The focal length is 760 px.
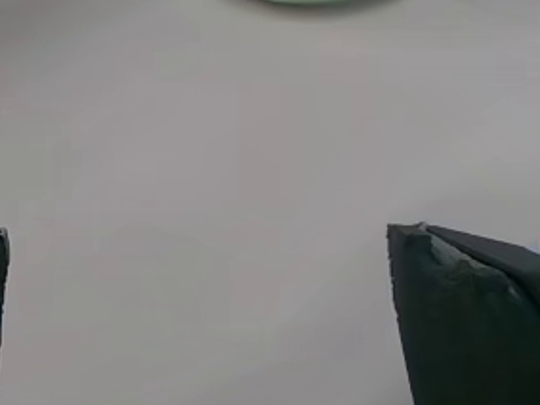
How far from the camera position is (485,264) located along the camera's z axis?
0.083 metres

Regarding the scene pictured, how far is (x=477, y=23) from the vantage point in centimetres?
36.5

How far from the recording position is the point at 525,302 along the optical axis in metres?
0.076

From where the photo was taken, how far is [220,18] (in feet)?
1.201

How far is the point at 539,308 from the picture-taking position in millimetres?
75

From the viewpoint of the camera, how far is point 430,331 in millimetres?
95

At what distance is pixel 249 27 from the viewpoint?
1.183 ft

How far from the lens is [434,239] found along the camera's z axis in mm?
96

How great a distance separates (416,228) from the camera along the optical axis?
0.105m
